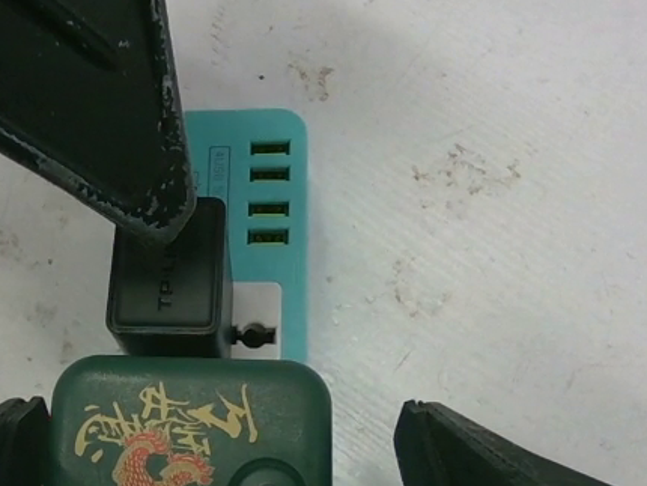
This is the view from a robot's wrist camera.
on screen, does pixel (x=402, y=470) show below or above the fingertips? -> below
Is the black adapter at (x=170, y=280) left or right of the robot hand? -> left
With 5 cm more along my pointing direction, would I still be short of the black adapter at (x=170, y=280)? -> no
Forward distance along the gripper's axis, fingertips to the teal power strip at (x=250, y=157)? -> 9.6 cm
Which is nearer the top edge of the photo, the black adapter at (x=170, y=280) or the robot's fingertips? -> the black adapter at (x=170, y=280)
